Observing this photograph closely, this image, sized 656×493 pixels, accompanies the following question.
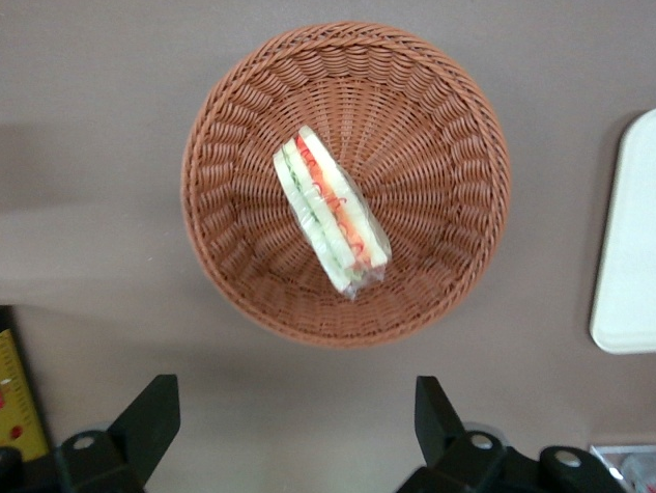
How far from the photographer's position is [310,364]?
476mm

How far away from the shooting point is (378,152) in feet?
1.252

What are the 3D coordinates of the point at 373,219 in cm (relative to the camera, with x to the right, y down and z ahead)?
(3.7, -2.2, 33.1)

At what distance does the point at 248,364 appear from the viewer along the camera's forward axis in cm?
47.7

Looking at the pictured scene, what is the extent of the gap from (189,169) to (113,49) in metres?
0.140

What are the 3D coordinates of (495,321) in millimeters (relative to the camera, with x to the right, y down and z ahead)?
(191, 85, 454)

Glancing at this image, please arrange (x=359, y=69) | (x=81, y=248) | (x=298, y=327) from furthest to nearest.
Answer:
(x=81, y=248) → (x=298, y=327) → (x=359, y=69)

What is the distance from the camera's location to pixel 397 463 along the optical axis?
0.521 m

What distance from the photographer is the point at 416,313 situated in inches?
15.65

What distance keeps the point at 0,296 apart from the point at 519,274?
579 millimetres

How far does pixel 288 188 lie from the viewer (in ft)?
1.141

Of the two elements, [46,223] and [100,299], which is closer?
[46,223]

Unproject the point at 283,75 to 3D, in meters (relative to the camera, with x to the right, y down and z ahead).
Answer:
(-0.038, -0.145, 0.343)

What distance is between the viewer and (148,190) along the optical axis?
1.354ft

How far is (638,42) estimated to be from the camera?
364mm

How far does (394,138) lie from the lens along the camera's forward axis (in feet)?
1.241

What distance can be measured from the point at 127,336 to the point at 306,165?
0.303 metres

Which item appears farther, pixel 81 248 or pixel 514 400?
pixel 514 400

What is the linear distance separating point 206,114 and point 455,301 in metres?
0.280

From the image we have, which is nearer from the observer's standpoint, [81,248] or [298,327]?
[298,327]

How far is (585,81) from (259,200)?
0.327 metres

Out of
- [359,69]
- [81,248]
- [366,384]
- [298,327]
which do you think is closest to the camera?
[359,69]

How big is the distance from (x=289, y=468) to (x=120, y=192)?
0.401 metres
